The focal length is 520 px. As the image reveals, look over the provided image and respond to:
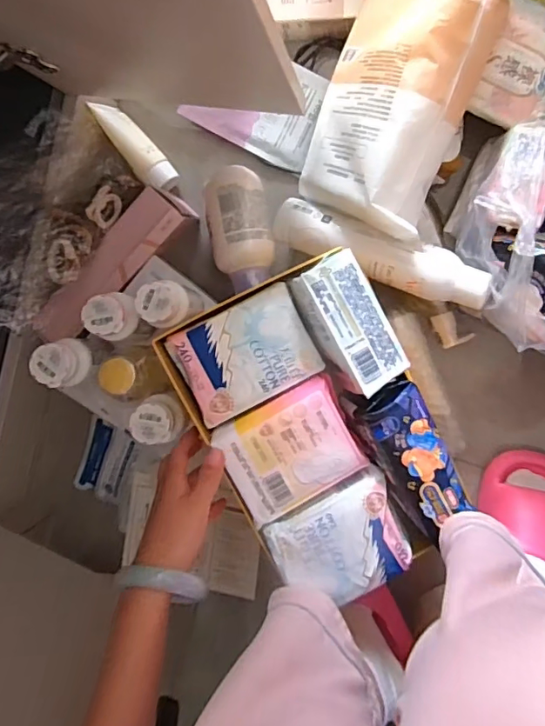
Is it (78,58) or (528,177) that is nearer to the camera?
(528,177)

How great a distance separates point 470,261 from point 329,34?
325 mm

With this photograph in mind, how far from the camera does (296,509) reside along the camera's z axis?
505 mm

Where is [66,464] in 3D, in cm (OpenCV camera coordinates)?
(-30.4, 14.7, 81.4)

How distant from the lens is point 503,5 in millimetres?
434

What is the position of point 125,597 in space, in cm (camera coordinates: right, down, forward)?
(-10.8, 17.3, 41.7)

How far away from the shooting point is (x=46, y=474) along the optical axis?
0.789m

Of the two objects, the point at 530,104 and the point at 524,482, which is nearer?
the point at 530,104

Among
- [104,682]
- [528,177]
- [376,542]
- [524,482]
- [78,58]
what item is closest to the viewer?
[104,682]

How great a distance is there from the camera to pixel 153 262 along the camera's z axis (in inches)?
25.15

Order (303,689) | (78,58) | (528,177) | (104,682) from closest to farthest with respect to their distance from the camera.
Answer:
(303,689) < (104,682) < (528,177) < (78,58)

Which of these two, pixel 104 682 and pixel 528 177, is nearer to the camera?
pixel 104 682

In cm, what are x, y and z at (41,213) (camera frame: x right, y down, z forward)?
(-27.1, -17.9, 61.4)

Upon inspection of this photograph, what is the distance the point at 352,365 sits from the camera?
45.9 cm

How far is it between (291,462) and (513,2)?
483 mm

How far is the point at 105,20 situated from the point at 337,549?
22.85 inches

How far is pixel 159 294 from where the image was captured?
1.677 feet

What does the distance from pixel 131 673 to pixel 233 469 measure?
16.6 cm

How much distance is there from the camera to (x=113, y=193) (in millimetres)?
634

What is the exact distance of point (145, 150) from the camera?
633 mm

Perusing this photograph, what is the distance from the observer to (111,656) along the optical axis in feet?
1.326

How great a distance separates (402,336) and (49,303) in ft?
1.346

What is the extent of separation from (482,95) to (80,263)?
1.582 ft
